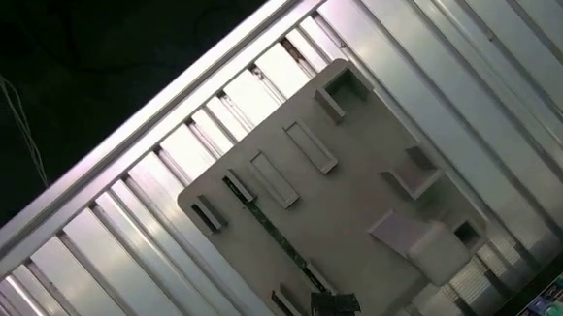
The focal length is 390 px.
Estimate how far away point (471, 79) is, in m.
0.38
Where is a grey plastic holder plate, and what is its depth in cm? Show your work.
Pixel: (314, 165)
Edge pixels: (258, 126), (408, 300)
Size in pixels = sqrt((408 - 258)^2 + (300 - 126)^2) = 230 px
Actual size: about 21.7 cm
Distance = focal length * actual size / size in pixels = 390 * 21.7 / 230 = 36.8 cm
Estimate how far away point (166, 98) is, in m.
0.36
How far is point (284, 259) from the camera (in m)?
0.36
